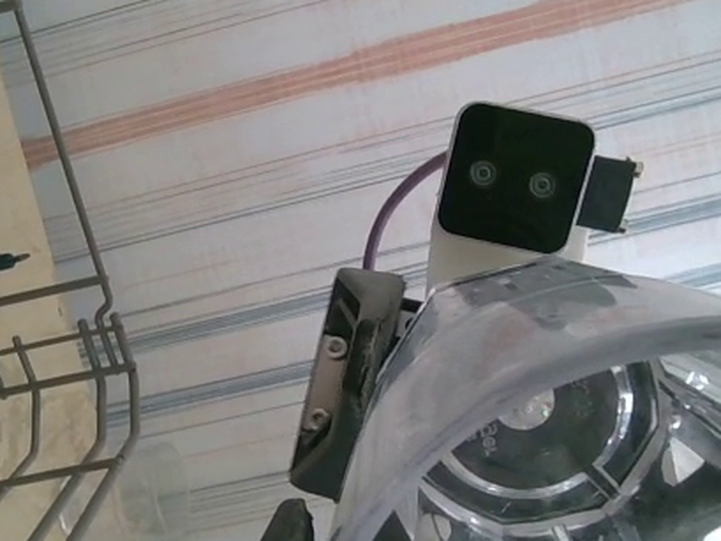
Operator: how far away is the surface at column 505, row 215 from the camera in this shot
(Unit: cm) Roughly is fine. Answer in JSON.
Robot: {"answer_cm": 21}
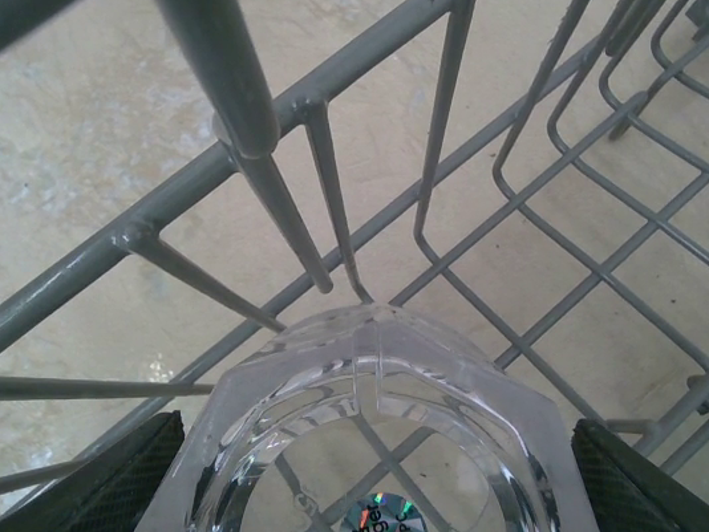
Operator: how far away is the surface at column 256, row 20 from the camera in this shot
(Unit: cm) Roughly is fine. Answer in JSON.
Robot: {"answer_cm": 26}
